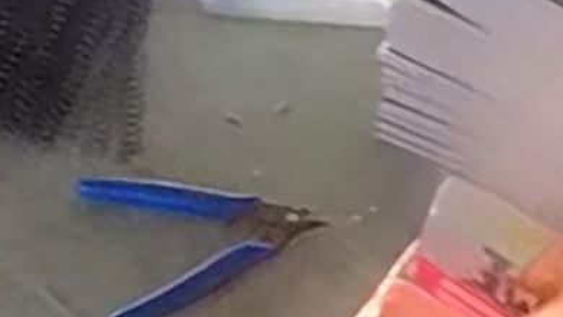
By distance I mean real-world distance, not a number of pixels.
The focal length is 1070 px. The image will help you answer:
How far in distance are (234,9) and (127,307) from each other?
19.6 cm

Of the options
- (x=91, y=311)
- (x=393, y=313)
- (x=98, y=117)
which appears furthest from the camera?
(x=98, y=117)

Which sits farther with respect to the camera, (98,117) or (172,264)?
(98,117)

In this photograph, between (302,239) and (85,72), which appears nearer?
(302,239)

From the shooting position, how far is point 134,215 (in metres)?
0.55

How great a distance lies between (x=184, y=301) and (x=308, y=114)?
137 millimetres

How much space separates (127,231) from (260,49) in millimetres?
145

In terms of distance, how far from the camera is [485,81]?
562 mm

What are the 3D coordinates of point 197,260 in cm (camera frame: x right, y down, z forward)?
(-4.2, 5.0, 53.0)

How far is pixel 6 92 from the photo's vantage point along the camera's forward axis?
0.59 meters

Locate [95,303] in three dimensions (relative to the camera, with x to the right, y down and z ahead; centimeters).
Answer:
(-9.0, 7.1, 52.4)

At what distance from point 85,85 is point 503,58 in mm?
229

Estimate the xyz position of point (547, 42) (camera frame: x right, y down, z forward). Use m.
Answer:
(0.138, -0.060, 0.551)

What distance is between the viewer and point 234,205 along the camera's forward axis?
1.820 feet

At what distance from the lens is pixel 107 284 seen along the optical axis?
0.53 metres

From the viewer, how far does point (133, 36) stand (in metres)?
0.62

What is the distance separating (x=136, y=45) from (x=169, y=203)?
111mm

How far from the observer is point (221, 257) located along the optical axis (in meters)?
0.53

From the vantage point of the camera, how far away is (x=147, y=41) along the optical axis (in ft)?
2.04

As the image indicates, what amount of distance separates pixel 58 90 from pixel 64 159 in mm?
46

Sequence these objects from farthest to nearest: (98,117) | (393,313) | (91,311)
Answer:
(98,117), (91,311), (393,313)

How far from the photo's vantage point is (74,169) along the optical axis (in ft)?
1.86

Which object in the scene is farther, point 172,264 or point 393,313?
point 172,264
